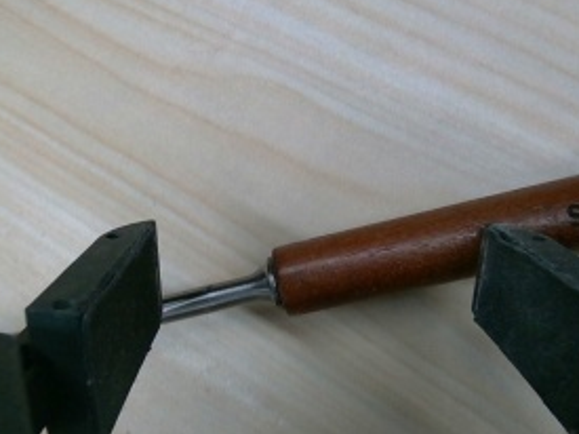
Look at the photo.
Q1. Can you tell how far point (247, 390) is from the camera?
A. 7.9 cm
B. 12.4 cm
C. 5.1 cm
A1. B

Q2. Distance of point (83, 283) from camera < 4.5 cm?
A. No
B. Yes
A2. A

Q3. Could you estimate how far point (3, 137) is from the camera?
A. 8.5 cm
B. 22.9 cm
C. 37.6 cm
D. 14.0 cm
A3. D

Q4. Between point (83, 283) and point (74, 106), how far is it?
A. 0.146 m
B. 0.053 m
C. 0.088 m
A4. C

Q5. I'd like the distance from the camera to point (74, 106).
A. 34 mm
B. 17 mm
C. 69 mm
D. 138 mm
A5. D

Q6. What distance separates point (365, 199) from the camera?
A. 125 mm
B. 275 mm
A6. A

